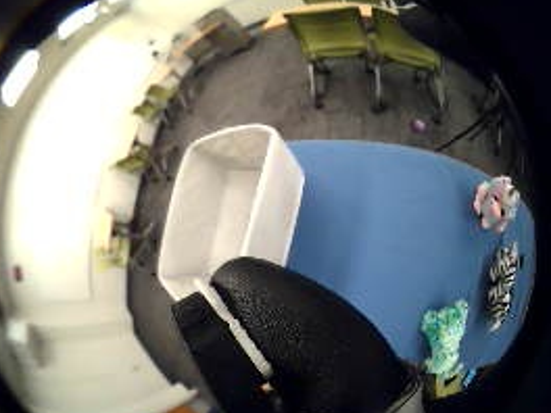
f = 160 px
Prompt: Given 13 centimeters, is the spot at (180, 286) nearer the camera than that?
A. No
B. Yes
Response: A. No

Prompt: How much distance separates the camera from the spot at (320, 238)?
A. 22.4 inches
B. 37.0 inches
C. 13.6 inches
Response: C. 13.6 inches

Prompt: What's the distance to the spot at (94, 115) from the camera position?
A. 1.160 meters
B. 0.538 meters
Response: A. 1.160 meters

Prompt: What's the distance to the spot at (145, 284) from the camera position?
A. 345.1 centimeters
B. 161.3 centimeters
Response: B. 161.3 centimeters

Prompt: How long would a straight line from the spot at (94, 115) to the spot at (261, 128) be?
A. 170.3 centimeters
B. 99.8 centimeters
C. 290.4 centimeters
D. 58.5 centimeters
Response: C. 290.4 centimeters

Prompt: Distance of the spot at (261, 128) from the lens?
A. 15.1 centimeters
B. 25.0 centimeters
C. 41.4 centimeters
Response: B. 25.0 centimeters

